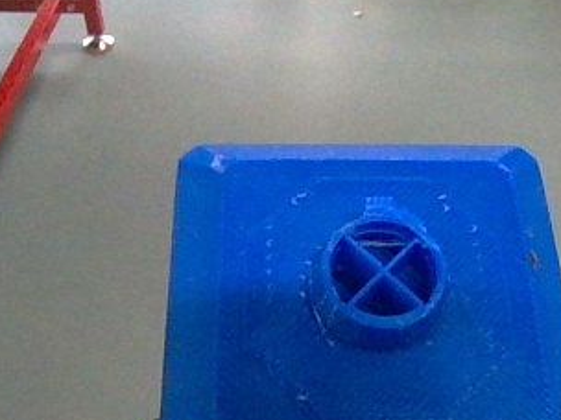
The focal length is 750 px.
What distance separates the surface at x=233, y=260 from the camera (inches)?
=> I'd estimate 3.2 inches.
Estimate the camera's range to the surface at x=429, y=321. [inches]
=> The depth is 3.0 inches.
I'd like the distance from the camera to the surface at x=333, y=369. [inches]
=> I'd say 3.0 inches.
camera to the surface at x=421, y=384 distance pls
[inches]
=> Somewhere near 2.9 inches.
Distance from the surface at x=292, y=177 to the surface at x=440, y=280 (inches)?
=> Just about 0.9 inches.
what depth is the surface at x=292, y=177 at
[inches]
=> Looks like 3.5 inches.
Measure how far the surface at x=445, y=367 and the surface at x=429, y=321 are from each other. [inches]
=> Around 0.2 inches.
